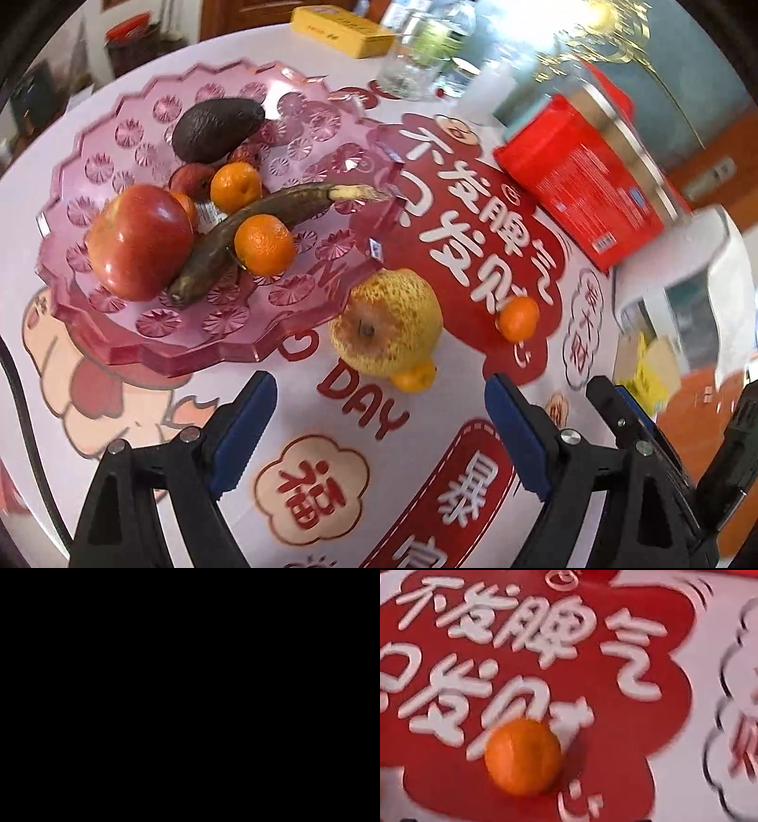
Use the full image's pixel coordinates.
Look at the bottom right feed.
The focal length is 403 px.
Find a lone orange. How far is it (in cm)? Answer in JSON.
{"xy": [523, 757], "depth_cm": 21.9}
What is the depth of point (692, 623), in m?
0.301
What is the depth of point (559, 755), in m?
0.231
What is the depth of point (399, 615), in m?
0.386
